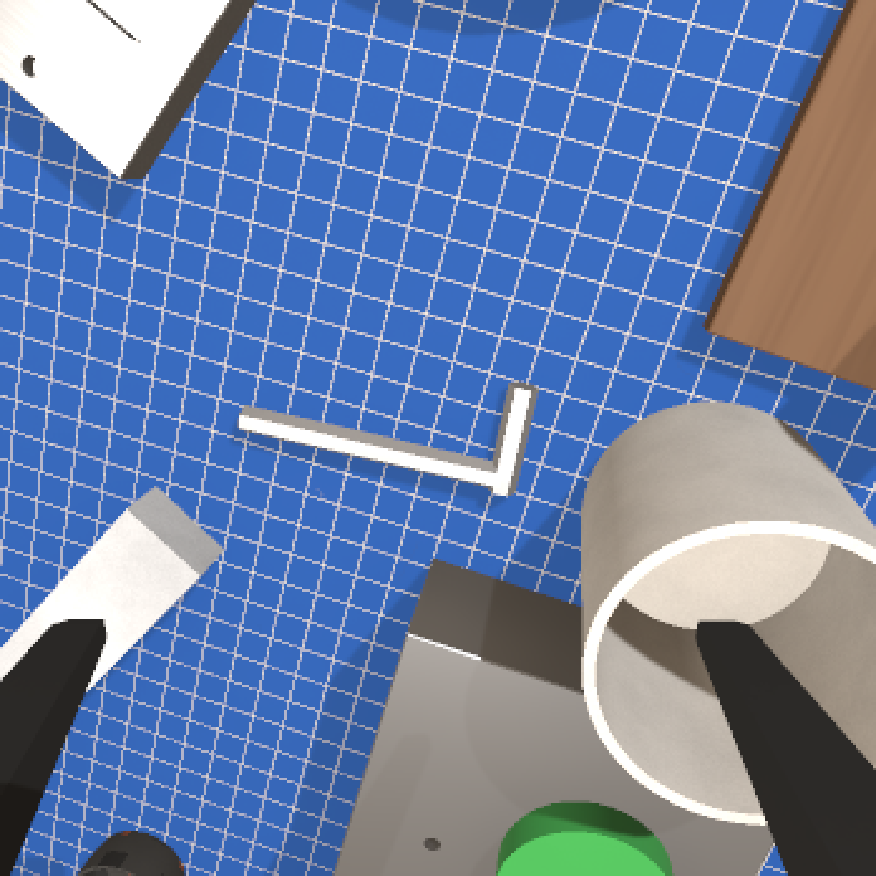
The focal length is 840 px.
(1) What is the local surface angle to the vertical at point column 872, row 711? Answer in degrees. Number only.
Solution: 0
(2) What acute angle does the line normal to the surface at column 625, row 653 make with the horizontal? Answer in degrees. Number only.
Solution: 0
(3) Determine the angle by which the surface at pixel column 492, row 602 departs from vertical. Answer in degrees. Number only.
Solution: 0
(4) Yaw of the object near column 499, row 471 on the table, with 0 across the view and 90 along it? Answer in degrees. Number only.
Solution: 10
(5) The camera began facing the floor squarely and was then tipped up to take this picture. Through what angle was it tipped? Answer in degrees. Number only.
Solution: 21
